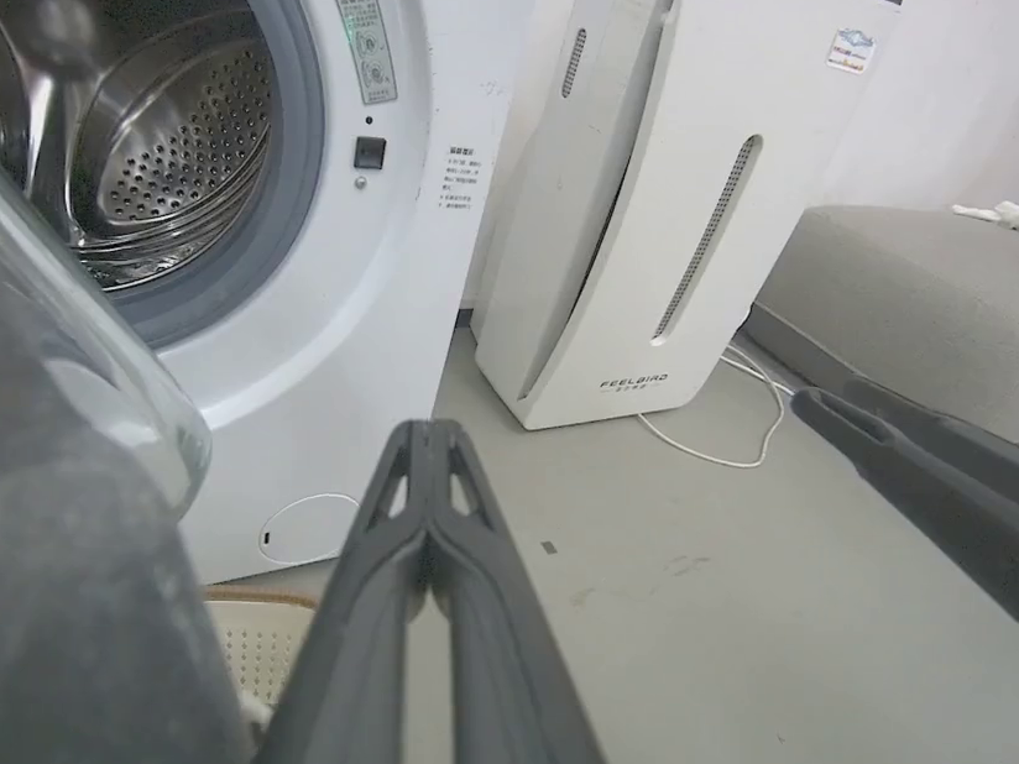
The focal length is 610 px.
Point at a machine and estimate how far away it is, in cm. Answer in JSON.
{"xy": [703, 97], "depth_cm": 68.0}
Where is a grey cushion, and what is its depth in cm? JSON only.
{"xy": [918, 301], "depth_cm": 103.7}
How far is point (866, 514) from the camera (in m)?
0.986
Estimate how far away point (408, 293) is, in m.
0.503
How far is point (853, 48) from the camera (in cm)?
71.0
